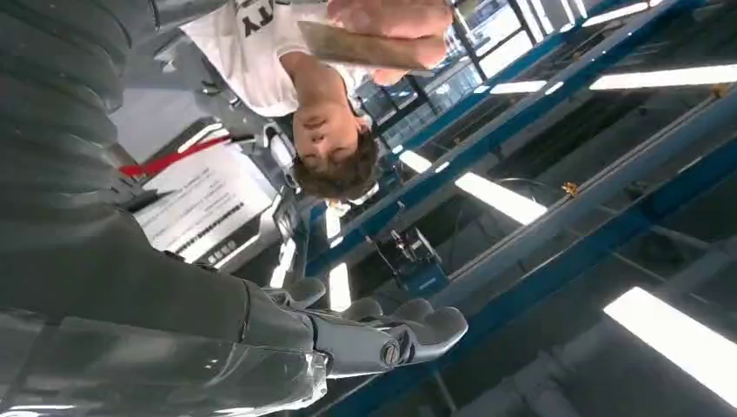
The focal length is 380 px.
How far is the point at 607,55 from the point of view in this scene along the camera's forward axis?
3830 mm

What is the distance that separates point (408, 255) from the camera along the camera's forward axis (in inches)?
90.94

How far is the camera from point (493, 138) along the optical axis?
4027 millimetres

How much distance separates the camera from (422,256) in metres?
2.281

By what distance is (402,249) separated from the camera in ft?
7.667
